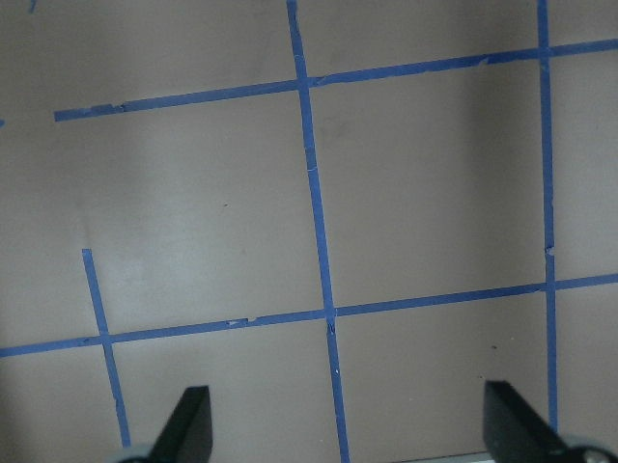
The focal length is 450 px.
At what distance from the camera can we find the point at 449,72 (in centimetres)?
44.1

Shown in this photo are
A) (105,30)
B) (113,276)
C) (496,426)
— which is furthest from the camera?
(113,276)

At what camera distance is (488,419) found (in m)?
0.14

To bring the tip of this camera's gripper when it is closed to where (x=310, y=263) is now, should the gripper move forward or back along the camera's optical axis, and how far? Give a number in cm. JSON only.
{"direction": "forward", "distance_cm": 31.6}

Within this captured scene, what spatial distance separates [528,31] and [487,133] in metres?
0.10

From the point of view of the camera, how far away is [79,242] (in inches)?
18.54

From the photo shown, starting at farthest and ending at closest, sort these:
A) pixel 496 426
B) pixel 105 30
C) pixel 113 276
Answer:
1. pixel 113 276
2. pixel 105 30
3. pixel 496 426

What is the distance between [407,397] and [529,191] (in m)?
0.26

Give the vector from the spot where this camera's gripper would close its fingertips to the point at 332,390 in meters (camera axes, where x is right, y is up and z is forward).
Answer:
(0.012, -0.120, 0.342)

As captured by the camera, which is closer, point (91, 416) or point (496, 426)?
point (496, 426)

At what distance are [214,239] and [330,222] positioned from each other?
0.12m

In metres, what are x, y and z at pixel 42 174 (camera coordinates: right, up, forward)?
(-0.275, 0.059, 0.458)

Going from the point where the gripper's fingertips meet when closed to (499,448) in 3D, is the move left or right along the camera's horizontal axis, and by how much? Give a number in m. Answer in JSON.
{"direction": "right", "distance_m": 0.044}

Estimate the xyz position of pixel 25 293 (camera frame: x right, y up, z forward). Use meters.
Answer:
(-0.307, -0.067, 0.481)

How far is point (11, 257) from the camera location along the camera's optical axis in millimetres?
474

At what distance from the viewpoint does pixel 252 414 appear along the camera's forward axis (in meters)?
0.51

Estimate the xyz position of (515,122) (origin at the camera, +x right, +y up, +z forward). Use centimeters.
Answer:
(20.4, 11.0, 44.9)

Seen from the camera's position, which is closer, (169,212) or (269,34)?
(269,34)

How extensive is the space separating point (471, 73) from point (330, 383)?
1.172 ft

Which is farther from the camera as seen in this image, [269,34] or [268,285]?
[268,285]

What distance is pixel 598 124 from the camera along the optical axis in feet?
1.48

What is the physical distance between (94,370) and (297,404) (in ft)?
0.75

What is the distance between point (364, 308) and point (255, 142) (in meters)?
0.21

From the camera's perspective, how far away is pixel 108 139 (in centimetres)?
45.2

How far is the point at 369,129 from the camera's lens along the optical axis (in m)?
0.45

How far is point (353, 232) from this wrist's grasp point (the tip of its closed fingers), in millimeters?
317

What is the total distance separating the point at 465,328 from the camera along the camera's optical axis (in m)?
0.49
